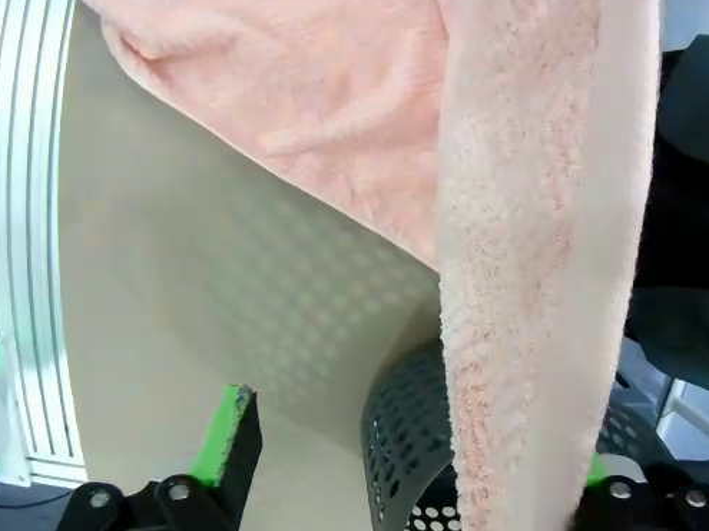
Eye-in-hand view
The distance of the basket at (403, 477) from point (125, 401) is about 296 millimeters.
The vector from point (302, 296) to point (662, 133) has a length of 410 millimeters.
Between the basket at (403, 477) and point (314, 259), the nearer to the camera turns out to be the basket at (403, 477).
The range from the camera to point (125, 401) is 472 millimeters.
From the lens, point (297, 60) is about 419 millimeters away.
